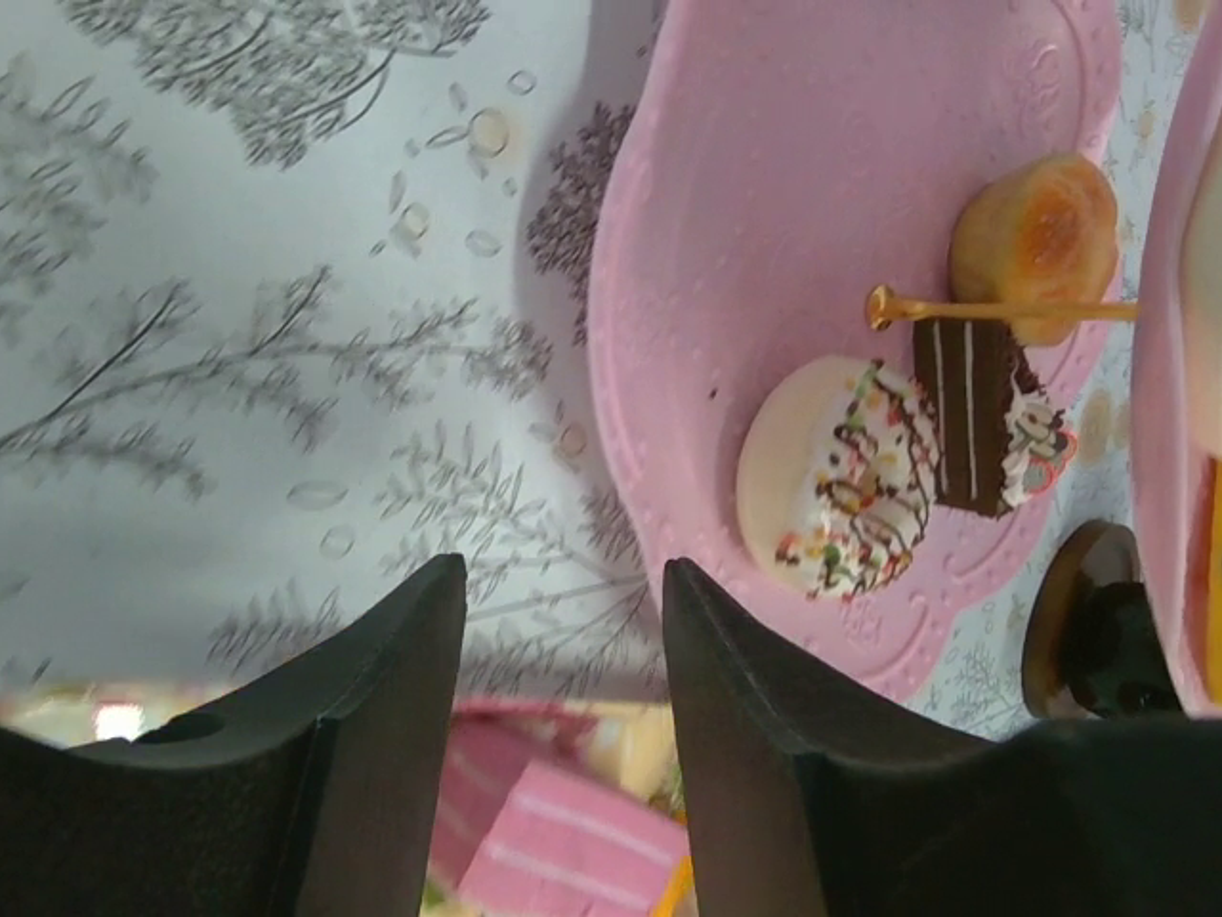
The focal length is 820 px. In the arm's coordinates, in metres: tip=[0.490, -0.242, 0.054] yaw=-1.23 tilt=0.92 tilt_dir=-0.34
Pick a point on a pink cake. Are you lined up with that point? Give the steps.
Pink cake: at (552, 849)
Spot straight below the gripper: (442, 520)
Offset right in the image ~ 0.007 m
Offset up in the image ~ -0.069 m
Image right, in the arm's axes = (cos(yaw), sin(yaw)) = (cos(-1.23), sin(-1.23)) = (0.334, -0.942)
Image up, in the arm's axes = (-sin(yaw), cos(yaw)) = (0.942, 0.334)
Move = offset right * image right + offset up * image up = 0.007 * (0.334, -0.942) + (-0.069) * (0.942, 0.334) = (-0.063, -0.030) m
New position = tip + move = (0.490, -0.242) + (-0.063, -0.030) = (0.427, -0.272) m
Distance to move = sqrt((-0.063)**2 + (-0.030)**2) = 0.070 m
Lined up (within 0.02 m)? 0.070 >= 0.02, so no
